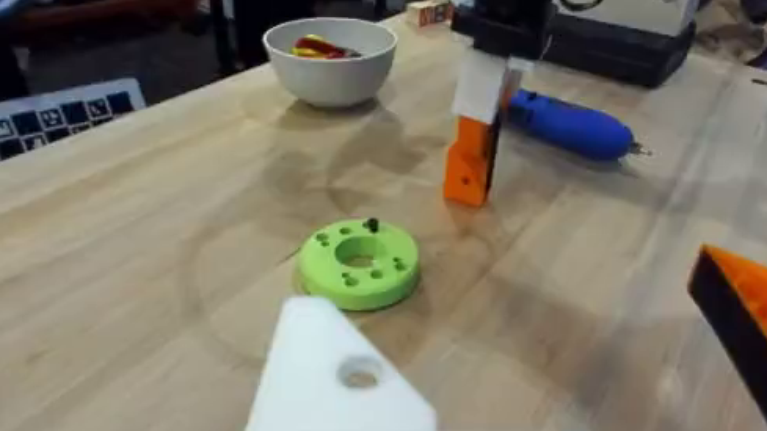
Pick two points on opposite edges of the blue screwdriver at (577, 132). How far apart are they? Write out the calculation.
True size ~ 4.6 cm
Edges: (571, 151), (586, 108)
Size in pixels = sqrt((586 - 571)**2 + (151 - 108)**2) = 46 px
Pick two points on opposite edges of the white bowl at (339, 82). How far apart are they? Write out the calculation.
True size ~ 13.1 cm
Edges: (272, 61), (392, 61)
Size in pixels = 392 - 272 = 120 px
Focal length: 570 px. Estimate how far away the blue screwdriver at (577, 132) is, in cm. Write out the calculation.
Distance from the camera = focal length * true size / size in pixels = 570 * 4.6 / 46 = 57.0 cm
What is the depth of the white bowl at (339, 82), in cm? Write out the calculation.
Distance from the camera = focal length * true size / size in pixels = 570 * 13.1 / 120 = 62.2 cm
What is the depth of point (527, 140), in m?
0.630
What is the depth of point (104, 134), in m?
0.594
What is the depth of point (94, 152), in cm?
56.3
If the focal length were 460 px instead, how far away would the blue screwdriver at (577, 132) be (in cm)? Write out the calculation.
Distance from the camera = focal length * true size / size in pixels = 460 * 4.6 / 46 = 46.0 cm
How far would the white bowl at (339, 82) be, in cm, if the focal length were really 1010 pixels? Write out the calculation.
Distance from the camera = focal length * true size / size in pixels = 1010 * 13.1 / 120 = 110.3 cm
